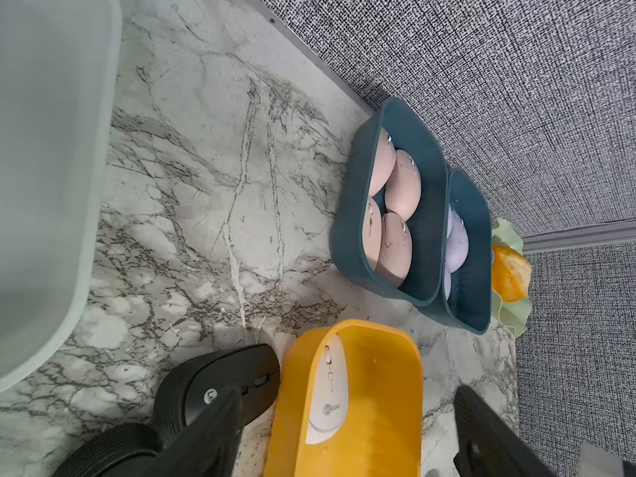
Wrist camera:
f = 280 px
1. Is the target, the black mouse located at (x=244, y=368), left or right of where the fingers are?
left
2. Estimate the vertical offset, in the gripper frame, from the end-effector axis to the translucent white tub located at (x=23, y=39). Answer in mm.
113 up
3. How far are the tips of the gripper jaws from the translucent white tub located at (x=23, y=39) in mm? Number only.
288
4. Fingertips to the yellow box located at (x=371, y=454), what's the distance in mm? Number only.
297
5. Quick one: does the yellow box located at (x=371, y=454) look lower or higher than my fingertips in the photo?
lower
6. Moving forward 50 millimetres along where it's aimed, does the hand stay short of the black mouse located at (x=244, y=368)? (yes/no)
yes
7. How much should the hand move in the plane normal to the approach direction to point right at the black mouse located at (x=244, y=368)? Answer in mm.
79 left, 104 down
